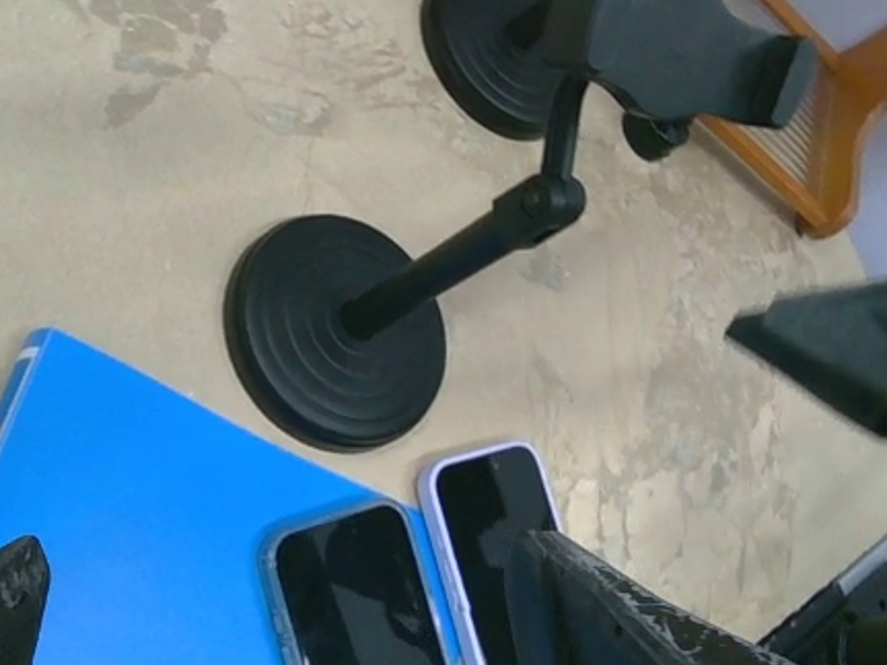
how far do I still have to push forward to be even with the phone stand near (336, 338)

The phone stand near (336, 338): 209 mm.

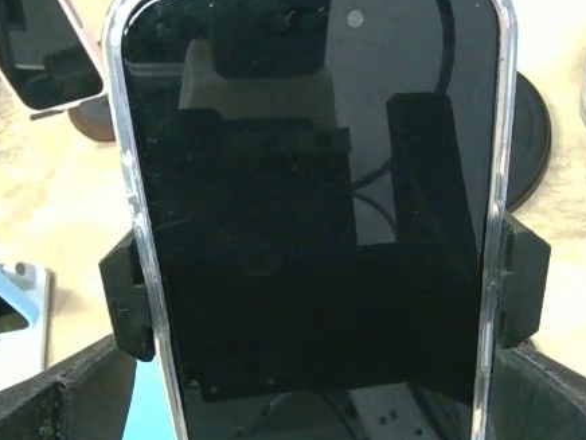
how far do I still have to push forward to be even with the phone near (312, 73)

The phone near (312, 73): 14 mm.

